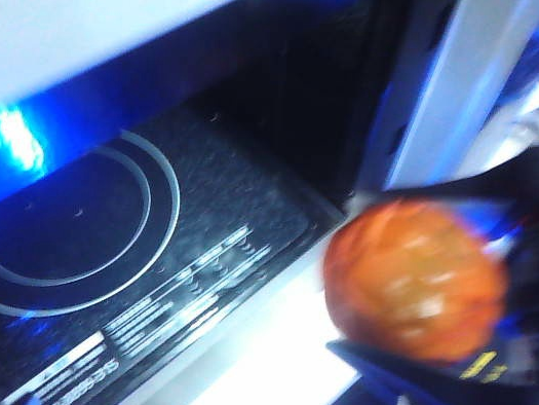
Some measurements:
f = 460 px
<question>Estimate the small round glossy orange's real width, not how big it looks in the image.
A: 2.9 in
B: 5.4 in</question>
<answer>A</answer>
